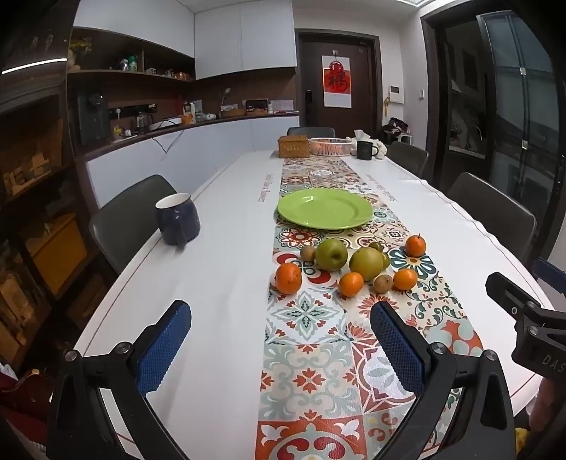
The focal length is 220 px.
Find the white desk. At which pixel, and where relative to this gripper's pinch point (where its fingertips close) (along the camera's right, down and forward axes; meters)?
[219,269], offset (-0.099, 0.013, 0.215)

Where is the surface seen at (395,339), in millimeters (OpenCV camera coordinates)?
(49, 43, 78)

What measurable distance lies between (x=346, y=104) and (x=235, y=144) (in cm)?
138.1

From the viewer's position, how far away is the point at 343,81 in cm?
195.4

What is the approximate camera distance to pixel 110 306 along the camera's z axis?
268mm

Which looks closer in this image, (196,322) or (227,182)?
(196,322)

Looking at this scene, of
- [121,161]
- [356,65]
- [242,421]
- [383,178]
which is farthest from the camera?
[356,65]

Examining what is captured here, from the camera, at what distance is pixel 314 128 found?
146.0 centimetres

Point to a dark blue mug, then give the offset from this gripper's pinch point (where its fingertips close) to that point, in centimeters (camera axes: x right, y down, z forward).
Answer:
[178,218], offset (-18.7, -7.4, 23.6)

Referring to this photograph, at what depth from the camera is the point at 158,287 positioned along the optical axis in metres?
0.31

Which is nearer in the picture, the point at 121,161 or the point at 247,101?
the point at 121,161

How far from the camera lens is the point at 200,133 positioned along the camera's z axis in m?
1.66

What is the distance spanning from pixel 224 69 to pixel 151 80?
2.385 feet

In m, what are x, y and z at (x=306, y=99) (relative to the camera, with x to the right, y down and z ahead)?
(0.303, -1.617, 2.118)

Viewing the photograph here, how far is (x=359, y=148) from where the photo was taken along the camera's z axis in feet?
3.26

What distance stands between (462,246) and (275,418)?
1.552ft

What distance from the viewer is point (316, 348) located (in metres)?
0.22

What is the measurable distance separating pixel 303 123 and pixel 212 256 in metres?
2.21

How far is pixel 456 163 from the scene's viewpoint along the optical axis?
161.1cm
